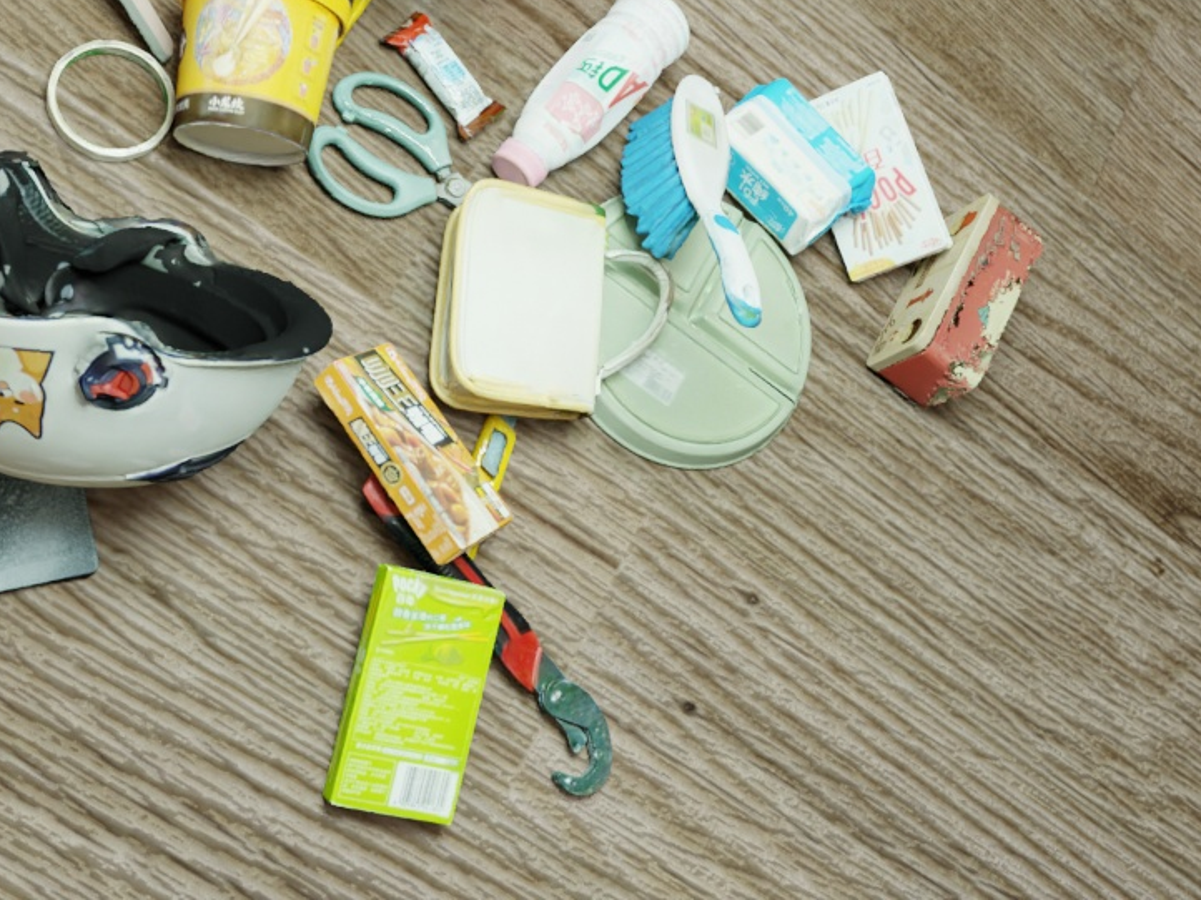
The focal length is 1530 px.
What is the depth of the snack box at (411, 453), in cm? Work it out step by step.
Opposite edges: (344, 356), (476, 545)
Physical size ≈ 15.8 cm
Size in the image = sqrt((476 - 344)^2 + (545 - 356)^2) = 231 px
Distance from the camera = focal length * physical size / size in the image = 1530 * 15.8 / 231 = 104.6 cm
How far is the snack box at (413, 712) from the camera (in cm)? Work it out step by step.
Opposite edges: (443, 576), (387, 814)
Physical size ≈ 16.2 cm
Size in the image = sqrt((443 - 387)^2 + (814 - 576)^2) = 244 px
Distance from the camera = focal length * physical size / size in the image = 1530 * 16.2 / 244 = 101.6 cm
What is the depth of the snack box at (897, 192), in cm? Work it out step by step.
Opposite edges: (834, 89), (904, 265)
Physical size ≈ 15.7 cm
Size in the image = sqrt((904 - 834)^2 + (265 - 89)^2) = 189 px
Distance from the camera = focal length * physical size / size in the image = 1530 * 15.7 / 189 = 127.1 cm
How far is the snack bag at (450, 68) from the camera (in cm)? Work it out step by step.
Opposite edges: (401, 25), (485, 127)
Physical size ≈ 10.0 cm
Size in the image = sqrt((485 - 401)^2 + (127 - 25)^2) = 132 px
Distance from the camera = focal length * physical size / size in the image = 1530 * 10.0 / 132 = 115.9 cm
